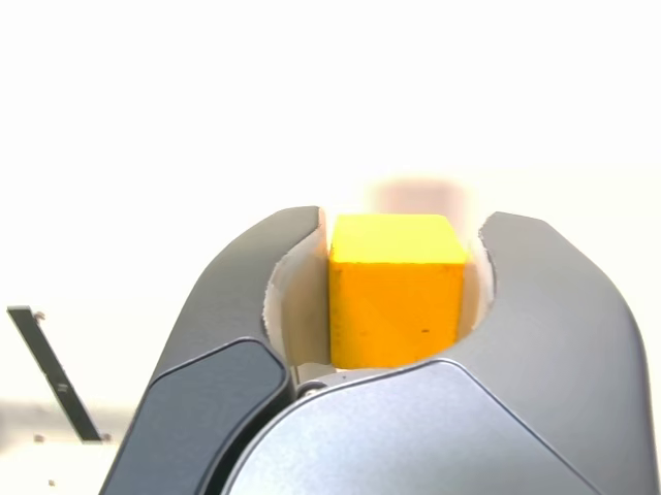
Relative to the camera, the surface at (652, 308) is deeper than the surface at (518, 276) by 18.4 cm.
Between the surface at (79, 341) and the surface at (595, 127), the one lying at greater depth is the surface at (79, 341).
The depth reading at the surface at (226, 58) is 20.6 cm.
